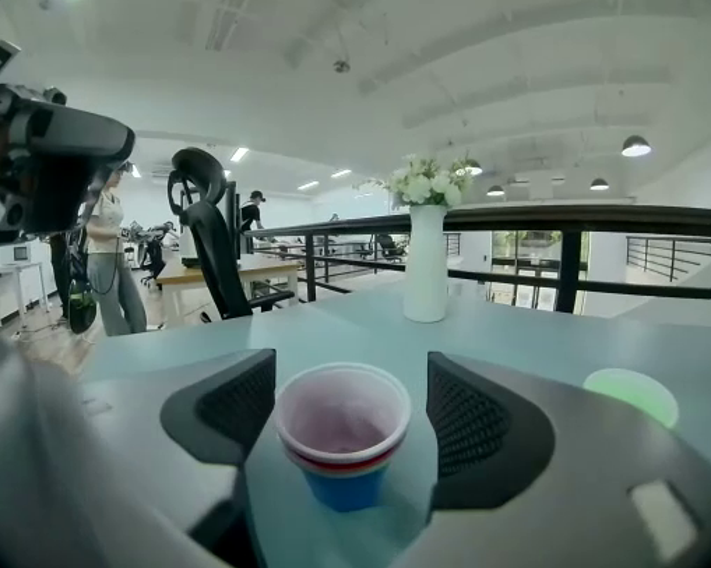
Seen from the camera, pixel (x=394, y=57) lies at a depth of 2.015 m.
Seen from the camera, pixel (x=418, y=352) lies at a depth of 0.331 m.
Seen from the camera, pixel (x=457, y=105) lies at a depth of 2.962 m.
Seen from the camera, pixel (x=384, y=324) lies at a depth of 0.444 m.
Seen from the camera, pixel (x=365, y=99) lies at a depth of 2.983 m.
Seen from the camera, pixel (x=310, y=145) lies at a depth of 3.000 m.
